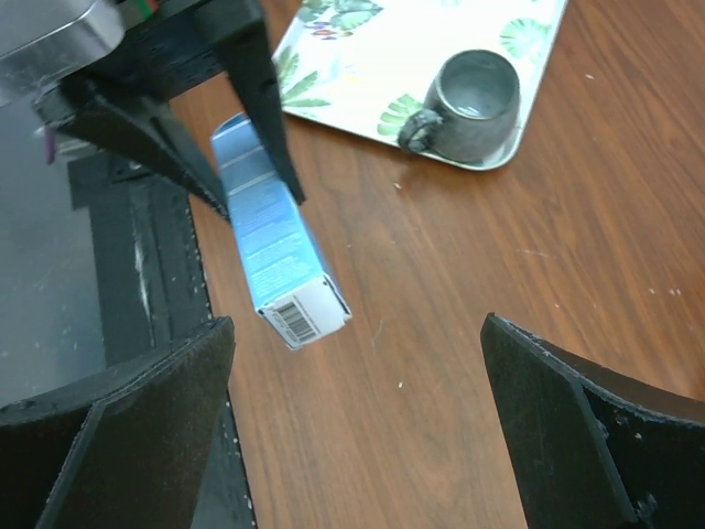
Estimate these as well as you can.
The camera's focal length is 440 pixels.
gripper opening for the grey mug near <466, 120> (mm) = 92
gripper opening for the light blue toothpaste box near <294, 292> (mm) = 33
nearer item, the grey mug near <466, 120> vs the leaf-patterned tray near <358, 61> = grey mug
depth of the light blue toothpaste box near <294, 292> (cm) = 17.8
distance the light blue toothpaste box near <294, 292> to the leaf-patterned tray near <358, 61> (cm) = 44.1
